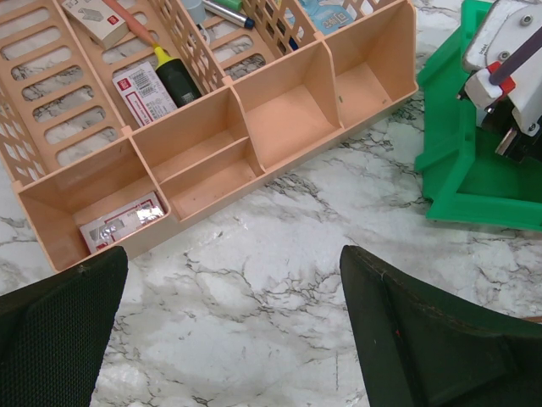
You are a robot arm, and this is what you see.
For my depth test, please say which of the point at column 427, row 272 and the point at column 437, row 300 is the farther object. the point at column 427, row 272
What's the camera-distance offset of the point at column 424, row 236 beyond the point at column 335, row 36? Round it. about 7 centimetres
Any idea how far the point at column 424, row 236 is from the point at column 335, row 36? Round it. about 20 centimetres
